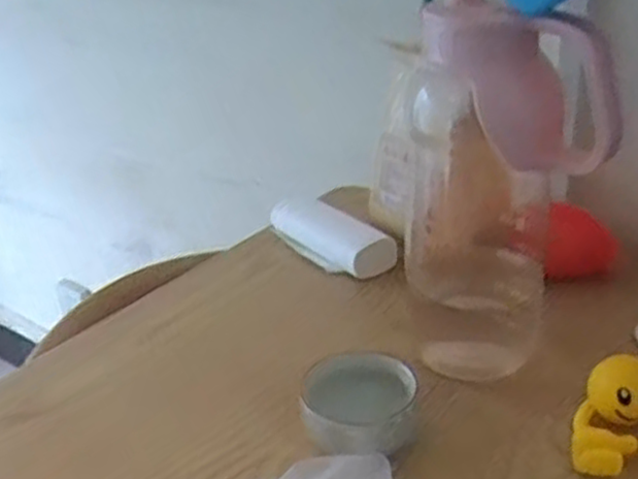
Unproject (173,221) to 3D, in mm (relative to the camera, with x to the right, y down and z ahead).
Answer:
(-237, -29, 1283)

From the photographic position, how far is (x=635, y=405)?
536 mm

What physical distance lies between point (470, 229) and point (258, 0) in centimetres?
55.6

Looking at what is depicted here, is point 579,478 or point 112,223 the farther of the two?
point 112,223

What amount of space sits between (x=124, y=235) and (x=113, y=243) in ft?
0.11

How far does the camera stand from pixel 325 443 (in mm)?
516

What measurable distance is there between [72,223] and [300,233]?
768 millimetres

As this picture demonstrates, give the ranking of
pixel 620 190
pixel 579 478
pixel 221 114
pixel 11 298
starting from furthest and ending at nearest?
pixel 11 298 → pixel 221 114 → pixel 620 190 → pixel 579 478

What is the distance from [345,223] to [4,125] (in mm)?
912

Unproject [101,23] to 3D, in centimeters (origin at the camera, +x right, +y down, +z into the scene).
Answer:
(-33.2, -33.0, 120.0)

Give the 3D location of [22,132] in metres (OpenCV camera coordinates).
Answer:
(-0.542, -0.195, 1.439)

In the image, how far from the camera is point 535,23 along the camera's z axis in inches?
19.56

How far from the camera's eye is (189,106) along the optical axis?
1175 millimetres

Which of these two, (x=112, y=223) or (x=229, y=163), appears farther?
(x=112, y=223)

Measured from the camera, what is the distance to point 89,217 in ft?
4.63

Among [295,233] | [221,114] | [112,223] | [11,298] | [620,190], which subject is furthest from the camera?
[11,298]

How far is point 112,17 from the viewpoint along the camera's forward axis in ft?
3.88

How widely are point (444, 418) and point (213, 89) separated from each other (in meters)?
0.71

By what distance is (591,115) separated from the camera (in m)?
0.49

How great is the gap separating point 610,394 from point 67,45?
102.3 cm

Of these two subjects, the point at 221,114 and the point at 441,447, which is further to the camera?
the point at 221,114

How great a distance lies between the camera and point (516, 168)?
1.885ft

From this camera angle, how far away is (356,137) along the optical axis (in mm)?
1014
